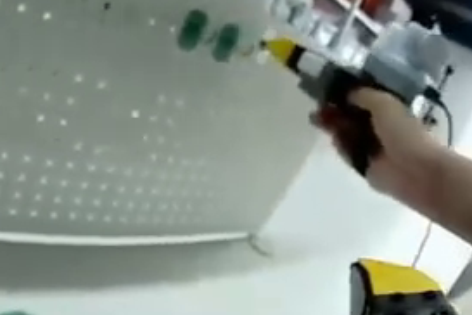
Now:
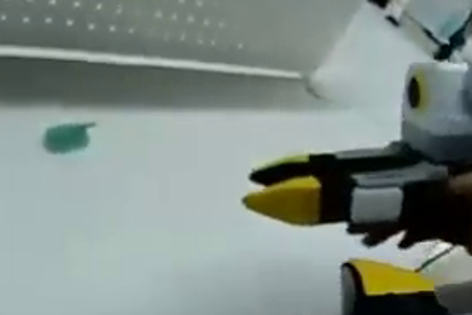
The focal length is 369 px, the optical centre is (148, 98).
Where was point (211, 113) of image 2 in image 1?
[152, 290]
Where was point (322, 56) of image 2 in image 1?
[268, 212]
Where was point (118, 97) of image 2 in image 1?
[60, 282]
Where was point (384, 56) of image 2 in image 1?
[335, 195]
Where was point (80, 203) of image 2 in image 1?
out of view
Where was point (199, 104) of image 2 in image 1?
[140, 283]
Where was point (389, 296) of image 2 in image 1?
on the gripper
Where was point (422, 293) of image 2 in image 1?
on the gripper
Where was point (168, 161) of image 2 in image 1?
out of view
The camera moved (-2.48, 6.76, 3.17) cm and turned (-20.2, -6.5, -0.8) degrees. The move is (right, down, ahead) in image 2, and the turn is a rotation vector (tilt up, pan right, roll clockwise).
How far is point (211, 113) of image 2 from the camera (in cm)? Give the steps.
In image 1: (152, 290)
Lens distortion: too large to triangulate
Estimated depth ≈ 46.5 cm
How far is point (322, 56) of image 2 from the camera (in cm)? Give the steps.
In image 1: (268, 212)
Lens distortion: too large to triangulate
Estimated depth ≈ 62.5 cm
